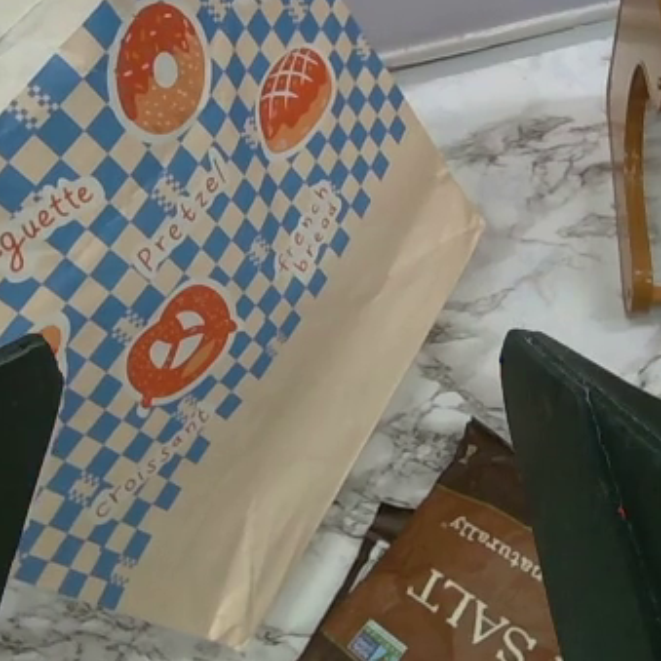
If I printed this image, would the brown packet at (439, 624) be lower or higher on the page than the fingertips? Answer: lower
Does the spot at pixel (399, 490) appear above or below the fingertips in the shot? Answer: below
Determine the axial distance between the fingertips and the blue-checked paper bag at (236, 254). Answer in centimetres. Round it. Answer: 12 centimetres
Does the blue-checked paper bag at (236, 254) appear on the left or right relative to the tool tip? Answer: left
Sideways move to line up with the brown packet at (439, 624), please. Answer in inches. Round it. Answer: 3 inches right
